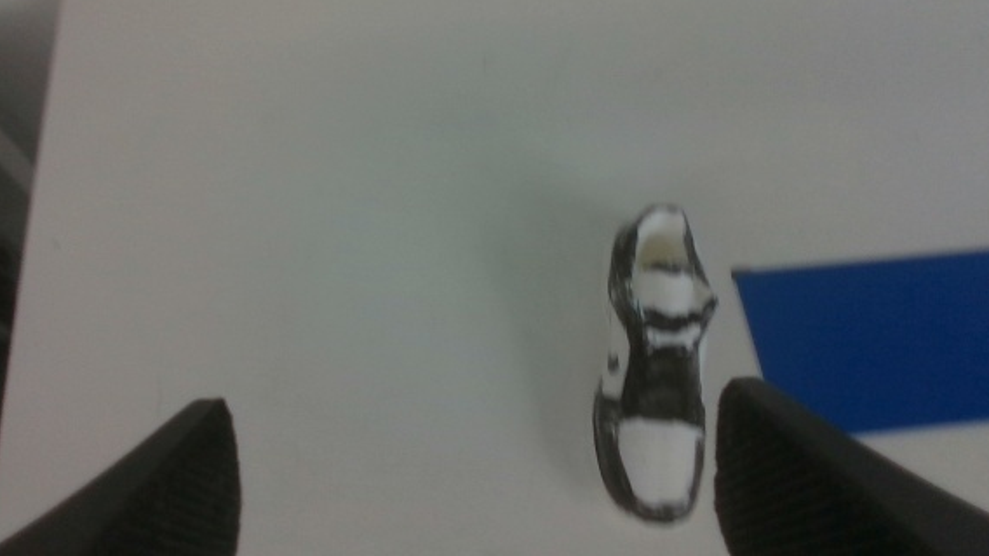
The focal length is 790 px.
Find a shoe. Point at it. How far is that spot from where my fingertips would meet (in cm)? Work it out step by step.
Where the fingertips would meet: pixel (483, 448), depth ≈ 11.9 cm
Shoe: pixel (657, 363), depth ≈ 36.5 cm
Ahead = object depth - fingertip depth = 36.5 - 11.9 = 24.6 cm
Right of the fingertips ≈ 8.8 cm
Down from the fingertips ≈ 2.5 cm
Distance = √(ahead² + right² + down²) = √(24.6² + 8.8² + 2.5²) = 26.2 cm
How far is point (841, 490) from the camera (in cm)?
8.6
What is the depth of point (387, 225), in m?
0.480
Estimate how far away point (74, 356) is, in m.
0.442
